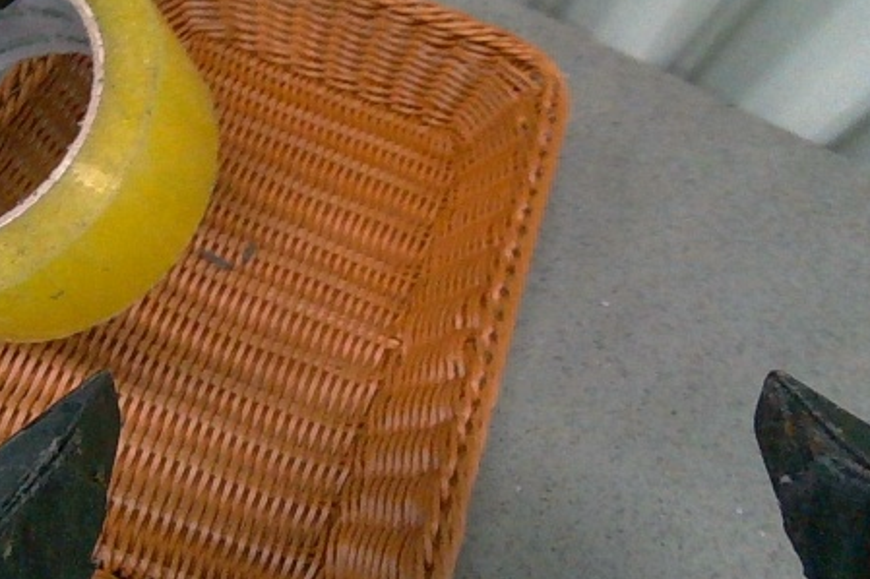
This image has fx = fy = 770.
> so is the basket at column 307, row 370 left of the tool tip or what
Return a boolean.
true
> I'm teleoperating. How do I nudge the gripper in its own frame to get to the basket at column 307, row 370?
left by 3.4 cm, down by 16.6 cm and forward by 19.5 cm
